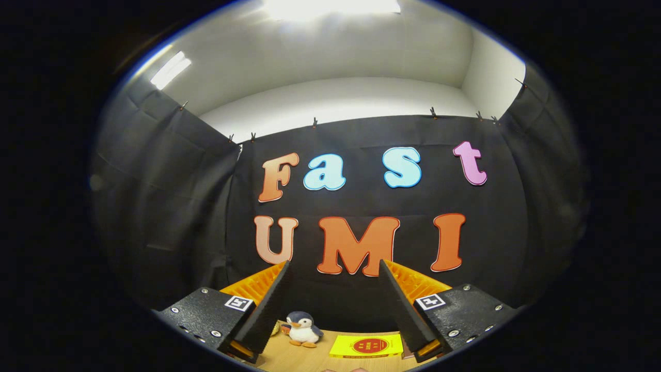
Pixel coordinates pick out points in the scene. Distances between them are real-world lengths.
The vector from the spot at pixel 269,97 to the spot at pixel 209,117 has a length of 163.9 centimeters.
Measured from the camera, the spot at pixel 269,97 is 197.3 centimeters away.
Measured point to point, the spot at pixel 438,121 and the spot at pixel 354,278 are 104.8 centimeters apart.
The depth at the spot at pixel 445,219 is 60.8 centimeters.
Measured from the camera, the spot at pixel 209,117 is 238.1 centimeters away.
Seen from the camera, the spot at pixel 438,121 lies at a depth of 77.1 centimeters.
Between the spot at pixel 354,278 and the spot at pixel 233,225, the one closer to the camera is the spot at pixel 354,278.
The spot at pixel 256,163 sits 113.3 centimeters from the camera.
